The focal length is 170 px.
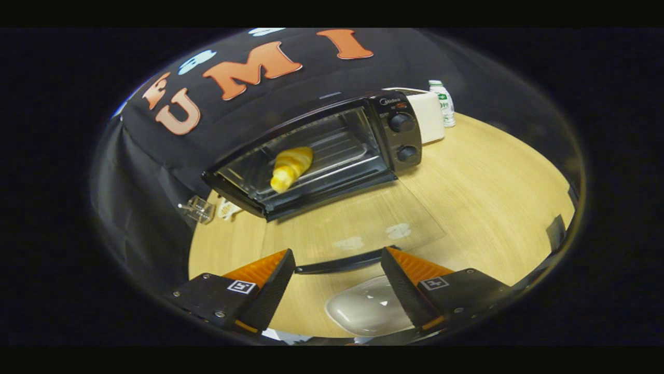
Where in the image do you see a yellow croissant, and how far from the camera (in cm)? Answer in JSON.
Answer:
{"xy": [290, 167], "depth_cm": 30.6}

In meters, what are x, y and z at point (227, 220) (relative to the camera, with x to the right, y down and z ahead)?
(-0.349, 0.099, 0.466)

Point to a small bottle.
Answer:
(442, 103)

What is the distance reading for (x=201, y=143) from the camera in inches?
27.33

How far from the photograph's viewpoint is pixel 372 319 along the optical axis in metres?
0.158

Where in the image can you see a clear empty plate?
(365,310)

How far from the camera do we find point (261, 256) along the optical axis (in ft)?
1.035

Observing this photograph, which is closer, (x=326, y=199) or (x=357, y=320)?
(x=357, y=320)

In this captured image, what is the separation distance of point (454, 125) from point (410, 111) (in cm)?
32.9

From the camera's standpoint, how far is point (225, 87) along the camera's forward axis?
1.633 feet

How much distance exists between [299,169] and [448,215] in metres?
0.283

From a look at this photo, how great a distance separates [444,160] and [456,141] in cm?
11.1

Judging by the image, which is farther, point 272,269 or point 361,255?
point 361,255

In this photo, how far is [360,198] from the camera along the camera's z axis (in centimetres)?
34.0

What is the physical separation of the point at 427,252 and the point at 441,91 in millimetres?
450

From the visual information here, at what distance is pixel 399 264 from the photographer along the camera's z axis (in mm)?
111

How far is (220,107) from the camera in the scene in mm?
577

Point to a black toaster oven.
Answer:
[332,150]

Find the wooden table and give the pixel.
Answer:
(493, 187)

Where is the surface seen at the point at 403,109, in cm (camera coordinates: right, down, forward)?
(10.1, -14.4, 20.9)

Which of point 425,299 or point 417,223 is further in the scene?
point 417,223

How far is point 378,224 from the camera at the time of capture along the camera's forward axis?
28.1 centimetres
